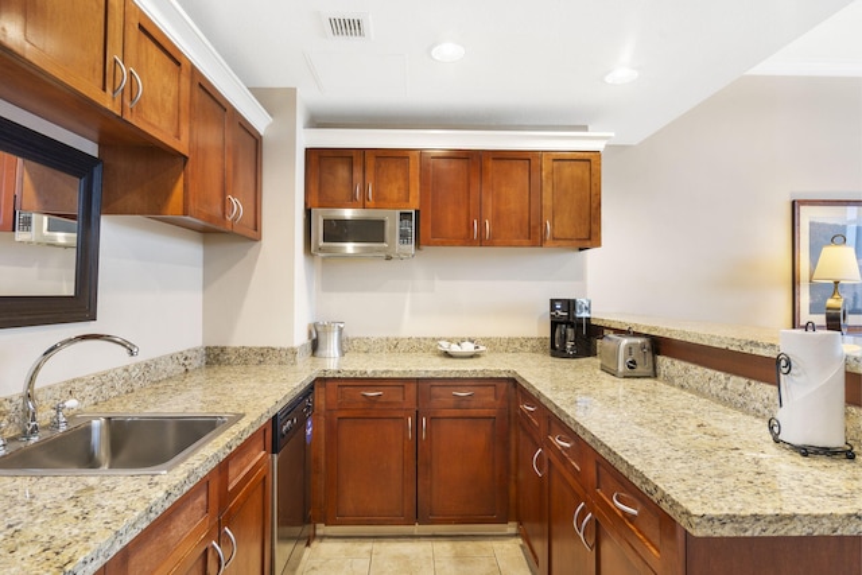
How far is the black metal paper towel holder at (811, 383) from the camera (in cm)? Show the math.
Edge pixels: (807, 323), (821, 454)
Physical span ≈ 34.2 cm
Span in the image = √((821 − 807)² + (454 − 323)²) = 132 px
Focal length ≈ 430 px
Depth = focal length × physical span ÷ span in the image = 430 × 34.2 ÷ 132 = 111.4 cm
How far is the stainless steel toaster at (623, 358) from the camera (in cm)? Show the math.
Edge pixels: (597, 355), (654, 355)
Physical span ≈ 27.2 cm
Span in the image = 654 − 597 = 57 px
Depth = focal length × physical span ÷ span in the image = 430 × 27.2 ÷ 57 = 205.2 cm
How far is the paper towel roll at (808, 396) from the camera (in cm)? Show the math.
Edge pixels: (815, 330), (808, 446)
Physical span ≈ 29.0 cm
Span in the image = √((815 − 808)² + (446 − 330)²) = 116 px
Depth = focal length × physical span ÷ span in the image = 430 × 29.0 ÷ 116 = 107.5 cm
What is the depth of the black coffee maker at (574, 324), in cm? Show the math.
Edge pixels: (572, 298), (572, 358)
Physical span ≈ 37.3 cm
Span in the image = 358 − 298 = 60 px
Depth = focal length × physical span ÷ span in the image = 430 × 37.3 ÷ 60 = 267.3 cm
